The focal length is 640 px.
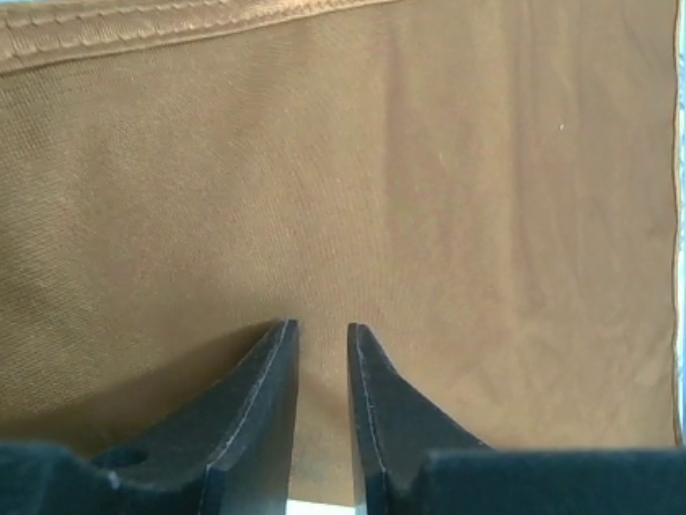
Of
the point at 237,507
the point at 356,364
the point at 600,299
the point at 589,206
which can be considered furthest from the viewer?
the point at 600,299

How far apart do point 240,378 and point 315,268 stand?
5.2 cm

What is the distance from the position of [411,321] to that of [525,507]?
160 millimetres

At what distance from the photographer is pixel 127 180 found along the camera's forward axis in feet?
0.363

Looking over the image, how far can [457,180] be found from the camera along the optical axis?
0.668ft

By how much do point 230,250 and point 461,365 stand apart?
0.115 meters

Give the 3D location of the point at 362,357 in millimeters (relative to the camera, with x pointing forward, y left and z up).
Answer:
(118, -4, -18)

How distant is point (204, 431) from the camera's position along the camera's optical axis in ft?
0.279

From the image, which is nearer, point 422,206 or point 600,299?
point 422,206

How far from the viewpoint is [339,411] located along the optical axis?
168mm

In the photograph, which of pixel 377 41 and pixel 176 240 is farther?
pixel 377 41

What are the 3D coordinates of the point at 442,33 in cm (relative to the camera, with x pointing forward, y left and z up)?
(18.8, -2.9, 6.6)

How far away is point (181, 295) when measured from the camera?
0.123 m

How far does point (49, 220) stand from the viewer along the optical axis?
10.0 centimetres

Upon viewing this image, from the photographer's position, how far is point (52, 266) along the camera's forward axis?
10.2 centimetres

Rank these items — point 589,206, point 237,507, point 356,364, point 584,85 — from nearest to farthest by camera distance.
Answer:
point 237,507 → point 356,364 → point 584,85 → point 589,206

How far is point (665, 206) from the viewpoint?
40.4 cm

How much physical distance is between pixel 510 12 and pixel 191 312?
160mm

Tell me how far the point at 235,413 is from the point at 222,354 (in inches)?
1.70

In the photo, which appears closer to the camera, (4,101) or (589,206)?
(4,101)

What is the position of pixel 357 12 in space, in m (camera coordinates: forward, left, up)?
(0.157, -0.004, 0.061)

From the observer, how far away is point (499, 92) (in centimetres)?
21.8
